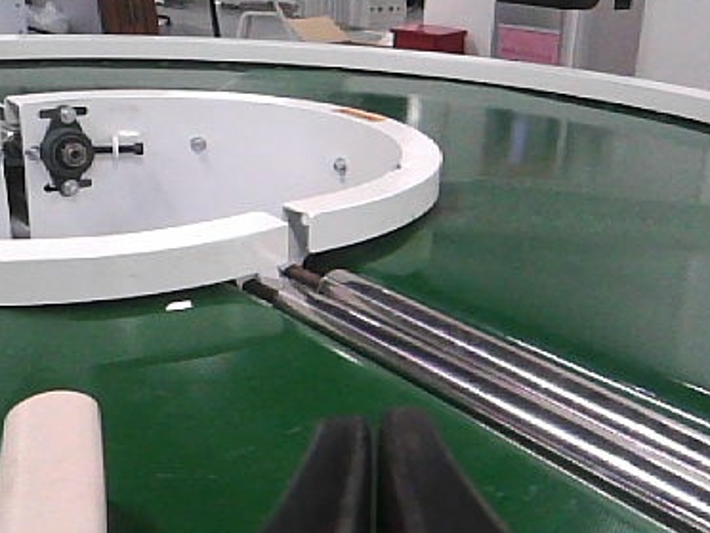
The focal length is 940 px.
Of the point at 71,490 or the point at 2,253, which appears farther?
the point at 2,253

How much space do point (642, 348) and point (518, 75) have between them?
1.00 m

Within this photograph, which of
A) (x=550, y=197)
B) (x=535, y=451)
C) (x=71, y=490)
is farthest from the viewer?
(x=550, y=197)

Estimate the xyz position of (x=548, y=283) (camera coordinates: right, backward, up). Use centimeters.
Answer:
(14.7, -71.3, -1.3)

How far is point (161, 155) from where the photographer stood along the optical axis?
1159 mm

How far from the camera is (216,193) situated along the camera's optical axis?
1.17 meters

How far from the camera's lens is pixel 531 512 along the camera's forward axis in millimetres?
432

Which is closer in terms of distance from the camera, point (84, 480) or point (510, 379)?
point (84, 480)

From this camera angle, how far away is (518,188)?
96.1 cm

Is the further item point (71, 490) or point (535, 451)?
point (535, 451)

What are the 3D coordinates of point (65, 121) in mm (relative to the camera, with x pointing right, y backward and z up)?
(-339, -1108, 171)

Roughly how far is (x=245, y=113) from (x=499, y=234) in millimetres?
444

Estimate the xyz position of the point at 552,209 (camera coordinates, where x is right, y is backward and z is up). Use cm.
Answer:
(18.8, -89.2, 5.5)

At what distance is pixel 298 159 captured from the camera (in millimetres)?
1120

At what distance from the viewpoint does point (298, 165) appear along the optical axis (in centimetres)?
112.1

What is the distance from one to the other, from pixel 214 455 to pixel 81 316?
194 millimetres

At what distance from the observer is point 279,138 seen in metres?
1.13

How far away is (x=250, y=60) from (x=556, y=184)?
0.86 metres

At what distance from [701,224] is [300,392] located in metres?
0.49

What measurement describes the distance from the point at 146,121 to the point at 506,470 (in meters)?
0.81

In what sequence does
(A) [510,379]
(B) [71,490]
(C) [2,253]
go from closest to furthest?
(B) [71,490] < (A) [510,379] < (C) [2,253]

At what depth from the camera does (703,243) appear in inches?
31.82

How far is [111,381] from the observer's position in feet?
1.76
